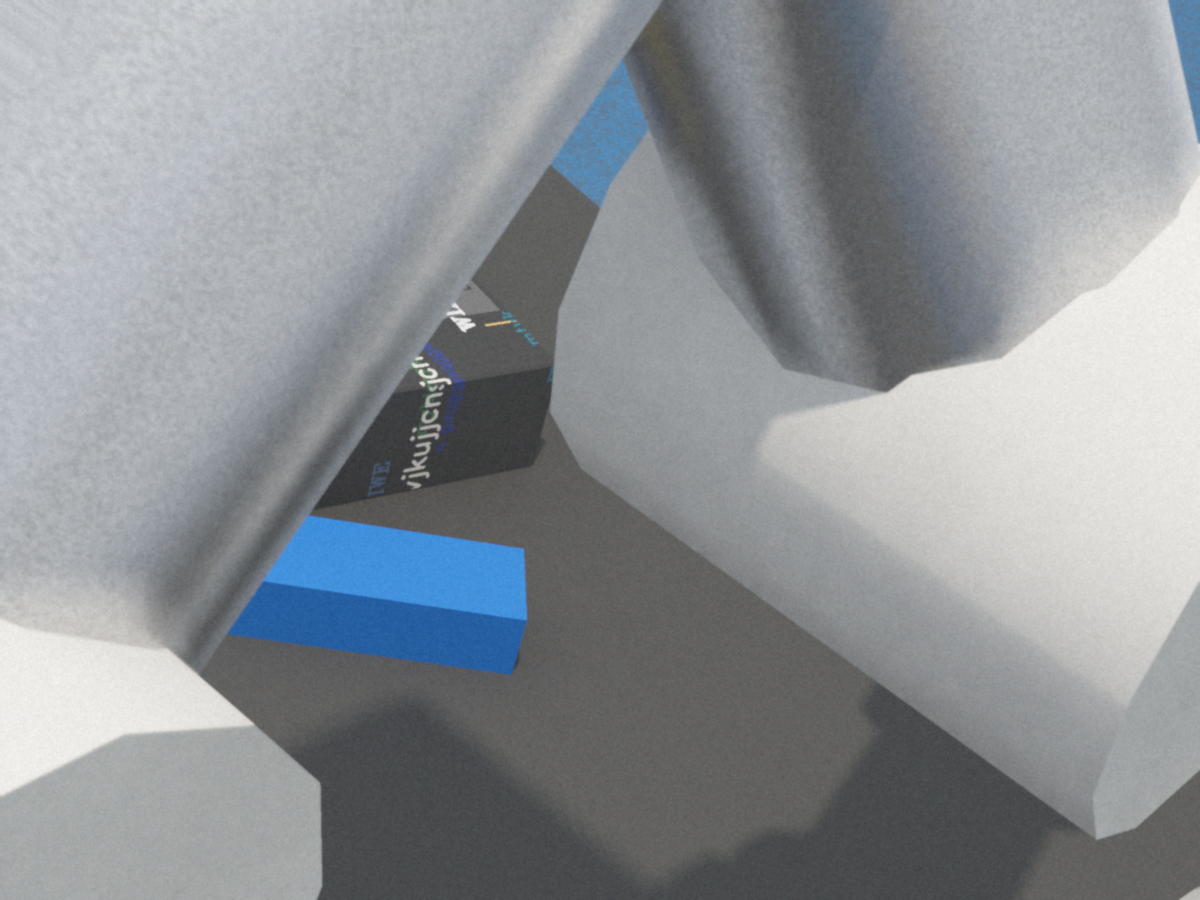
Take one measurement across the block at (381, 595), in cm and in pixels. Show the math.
Real span ≈ 3.5 cm
Opposite edges: (373, 654), (391, 529)
Span in pixels = sqrt((391 - 373)^2 + (654 - 529)^2) = 126 px
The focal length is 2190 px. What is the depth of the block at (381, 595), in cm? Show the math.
Depth = focal length * real span / span in pixels = 2190 * 3.5 / 126 = 60.8 cm
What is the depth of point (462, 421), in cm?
62.9
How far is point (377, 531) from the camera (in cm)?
58.4
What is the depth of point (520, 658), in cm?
58.5
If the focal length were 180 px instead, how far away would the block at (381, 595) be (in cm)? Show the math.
Depth = focal length * real span / span in pixels = 180 * 3.5 / 126 = 5.0 cm
